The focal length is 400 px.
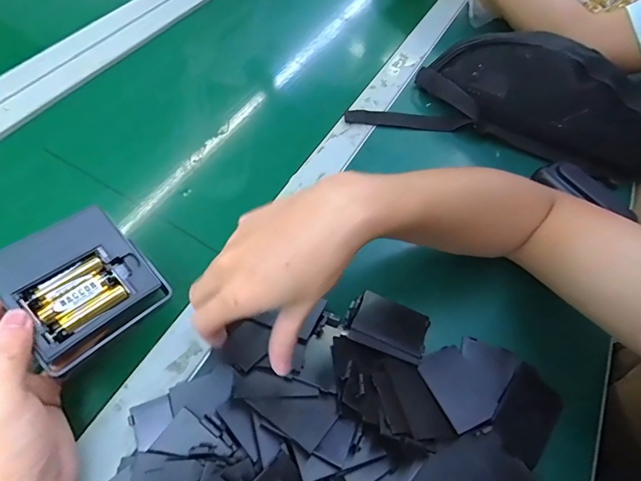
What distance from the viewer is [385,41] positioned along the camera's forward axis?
22.54 inches

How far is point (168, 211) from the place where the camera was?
0.408m

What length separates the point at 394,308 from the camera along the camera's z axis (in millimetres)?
361

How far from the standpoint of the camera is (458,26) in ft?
1.975

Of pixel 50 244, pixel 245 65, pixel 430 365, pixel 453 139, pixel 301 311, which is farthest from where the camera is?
pixel 245 65

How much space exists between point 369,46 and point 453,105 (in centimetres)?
15.4

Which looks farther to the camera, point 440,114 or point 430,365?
point 440,114

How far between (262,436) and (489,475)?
163mm

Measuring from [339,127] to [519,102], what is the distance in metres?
0.223

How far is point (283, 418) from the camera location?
28.6cm

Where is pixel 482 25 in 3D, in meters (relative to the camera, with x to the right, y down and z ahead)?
(0.256, -0.340, 0.613)

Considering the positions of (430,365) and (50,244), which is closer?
(50,244)

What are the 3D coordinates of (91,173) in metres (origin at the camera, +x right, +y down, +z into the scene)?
(-0.289, -0.086, 0.514)

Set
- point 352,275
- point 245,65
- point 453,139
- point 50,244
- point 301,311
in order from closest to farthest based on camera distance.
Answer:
point 301,311 → point 50,244 → point 352,275 → point 453,139 → point 245,65

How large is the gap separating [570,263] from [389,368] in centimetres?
15.8

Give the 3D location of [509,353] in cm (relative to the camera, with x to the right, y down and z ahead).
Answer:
(16.2, 9.5, 35.0)

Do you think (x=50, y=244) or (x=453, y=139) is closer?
(x=50, y=244)

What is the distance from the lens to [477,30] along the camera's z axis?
618 millimetres

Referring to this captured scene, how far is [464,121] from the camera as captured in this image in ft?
1.568

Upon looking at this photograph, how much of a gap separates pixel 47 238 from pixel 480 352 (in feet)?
1.147

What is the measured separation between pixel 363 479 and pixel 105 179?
0.446 m

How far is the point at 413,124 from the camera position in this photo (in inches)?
19.31

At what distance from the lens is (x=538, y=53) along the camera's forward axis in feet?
1.412
